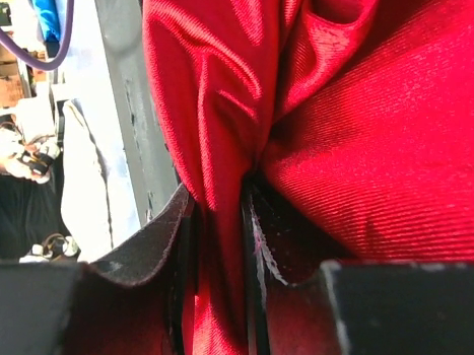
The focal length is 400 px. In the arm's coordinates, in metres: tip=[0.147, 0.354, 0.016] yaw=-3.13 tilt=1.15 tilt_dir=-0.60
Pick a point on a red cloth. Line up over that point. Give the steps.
Red cloth: pixel (347, 48)
Spot straight below the gripper: (244, 185)
Error right in the picture ≈ 0.051 m
Error up in the picture ≈ 0.056 m
Picture right, in the arm's axes = (cos(yaw), sin(yaw)) = (cos(-3.13), sin(-3.13)) = (-1.000, -0.012)
Picture up, in the arm's axes = (-sin(yaw), cos(yaw)) = (0.012, -1.000)
Move = error right × picture right + error up × picture up = 0.051 × (-1.000, -0.012) + 0.056 × (0.012, -1.000) = (-0.050, -0.057) m
New position = tip + move = (0.147, 0.354) + (-0.050, -0.057) = (0.097, 0.297) m
Distance to move = √((-0.050)² + (-0.057)²) = 0.076 m
Lined up to begin with (within 0.02 m)? 0.076 ≥ 0.02, so no
